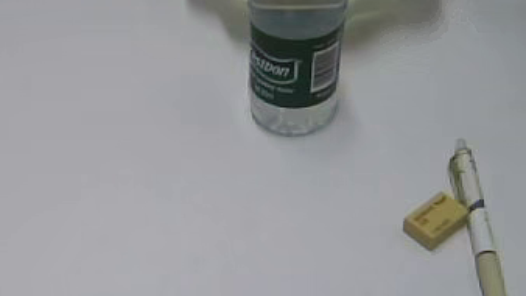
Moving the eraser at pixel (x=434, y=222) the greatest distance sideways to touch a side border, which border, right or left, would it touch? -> left
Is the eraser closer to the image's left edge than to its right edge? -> no
